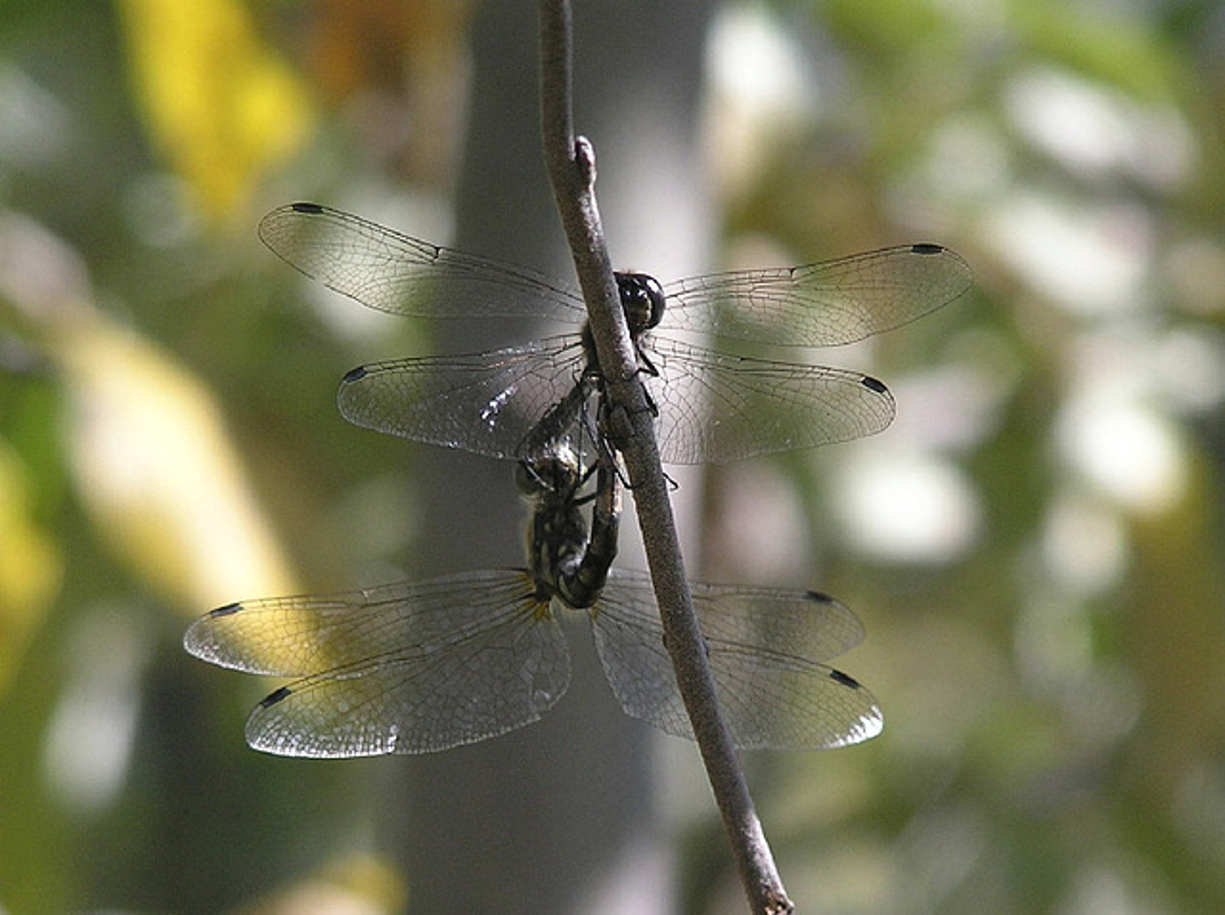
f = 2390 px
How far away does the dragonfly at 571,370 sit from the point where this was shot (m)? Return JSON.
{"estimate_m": 0.184}
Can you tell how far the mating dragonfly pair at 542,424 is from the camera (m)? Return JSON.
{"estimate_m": 0.175}
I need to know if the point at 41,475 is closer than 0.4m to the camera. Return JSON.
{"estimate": true}
